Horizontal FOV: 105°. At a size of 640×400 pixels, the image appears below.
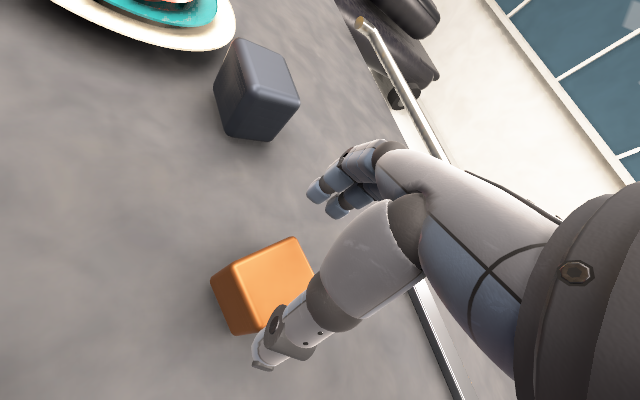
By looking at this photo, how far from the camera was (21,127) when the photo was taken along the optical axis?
0.132 m

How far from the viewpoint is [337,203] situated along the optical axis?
178 millimetres

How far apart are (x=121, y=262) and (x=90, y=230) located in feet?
0.076

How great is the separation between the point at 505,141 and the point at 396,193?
4982 mm

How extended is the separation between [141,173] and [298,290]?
0.126 m

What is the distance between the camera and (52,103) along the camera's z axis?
14.6cm

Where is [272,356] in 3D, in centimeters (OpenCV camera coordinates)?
(-2.0, 6.5, 10.3)

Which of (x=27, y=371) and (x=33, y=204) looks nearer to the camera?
(x=27, y=371)

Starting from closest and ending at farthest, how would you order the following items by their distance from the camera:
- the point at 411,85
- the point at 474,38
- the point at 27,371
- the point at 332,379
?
the point at 27,371 < the point at 332,379 < the point at 411,85 < the point at 474,38

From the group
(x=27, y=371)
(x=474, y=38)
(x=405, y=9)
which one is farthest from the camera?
(x=474, y=38)

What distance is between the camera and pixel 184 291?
0.146 meters

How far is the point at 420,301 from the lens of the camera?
26.9cm

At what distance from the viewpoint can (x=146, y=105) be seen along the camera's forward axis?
0.596ft

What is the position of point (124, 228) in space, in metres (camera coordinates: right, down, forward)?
(-0.112, 0.016, 0.141)

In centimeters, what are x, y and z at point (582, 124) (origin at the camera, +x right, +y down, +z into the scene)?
(348.1, -100.1, 326.5)

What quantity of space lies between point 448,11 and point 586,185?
365.9cm

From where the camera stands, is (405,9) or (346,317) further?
(405,9)

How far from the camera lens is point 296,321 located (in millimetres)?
92

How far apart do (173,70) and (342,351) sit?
272 millimetres

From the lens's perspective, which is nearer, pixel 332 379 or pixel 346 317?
pixel 346 317

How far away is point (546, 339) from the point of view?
36mm

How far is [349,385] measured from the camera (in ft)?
0.609

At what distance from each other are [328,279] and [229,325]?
10.0 centimetres
